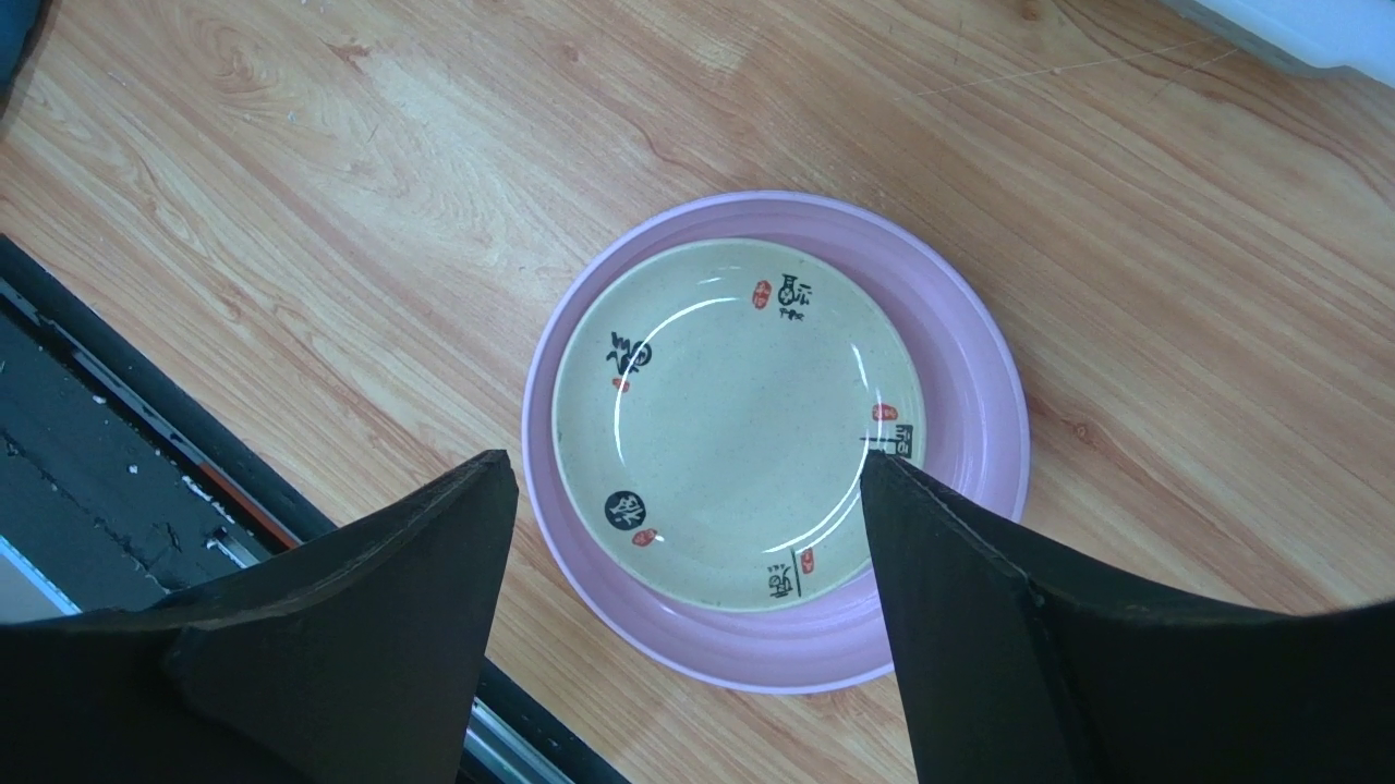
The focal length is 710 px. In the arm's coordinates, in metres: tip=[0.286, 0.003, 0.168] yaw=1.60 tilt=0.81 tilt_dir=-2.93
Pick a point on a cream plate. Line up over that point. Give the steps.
Cream plate: at (729, 417)
Spot straight below the gripper: (760, 399)
Gap right in the picture ≈ -0.012 m
Gap up in the picture ≈ -0.008 m
Picture right, in the arm's axes = (cos(yaw), sin(yaw)) = (cos(1.60), sin(1.60)) = (-0.029, 1.000)
Picture up, in the arm's axes = (-sin(yaw), cos(yaw)) = (-1.000, -0.029)
Move = gap right × picture right + gap up × picture up = -0.012 × (-0.029, 1.000) + (-0.008) × (-1.000, -0.029) = (0.008, -0.012) m
Goal = tip + move = (0.286, 0.003) + (0.008, -0.012) = (0.294, -0.009) m
Distance to move = √(0.008² + (-0.012)²) = 0.014 m
Lined up already (within 0.02 m)? 0.014 < 0.02, so yes
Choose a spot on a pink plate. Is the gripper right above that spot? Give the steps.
Pink plate: at (974, 408)
Spot straight below the gripper: (760, 399)
Gap right in the picture ≈ 0.083 m
Gap up in the picture ≈ -0.001 m
Picture right, in the arm's axes = (cos(yaw), sin(yaw)) = (cos(1.60), sin(1.60)) = (-0.029, 1.000)
Picture up, in the arm's axes = (-sin(yaw), cos(yaw)) = (-1.000, -0.029)
Move = gap right × picture right + gap up × picture up = 0.083 × (-0.029, 1.000) + (-0.001) × (-1.000, -0.029) = (-0.001, 0.083) m
Goal = tip + move = (0.286, 0.003) + (-0.001, 0.083) = (0.285, 0.086) m
Distance to move = √((-0.001)² + 0.083²) = 0.083 m
Lined up (within 0.02 m)? 0.083 ≥ 0.02, so no
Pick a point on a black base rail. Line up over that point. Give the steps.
Black base rail: at (98, 441)
Spot straight below the gripper: (760, 399)
Gap right in the picture ≈ -0.377 m
Gap up in the picture ≈ -0.029 m
Picture right, in the arm's axes = (cos(yaw), sin(yaw)) = (cos(1.60), sin(1.60)) = (-0.029, 1.000)
Picture up, in the arm's axes = (-sin(yaw), cos(yaw)) = (-1.000, -0.029)
Move = gap right × picture right + gap up × picture up = -0.377 × (-0.029, 1.000) + (-0.029) × (-1.000, -0.029) = (0.040, -0.376) m
Goal = tip + move = (0.286, 0.003) + (0.040, -0.376) = (0.326, -0.373) m
Distance to move = √(0.040² + (-0.376)²) = 0.378 m
Lined up already (within 0.02 m)? 0.378 ≥ 0.02, so no
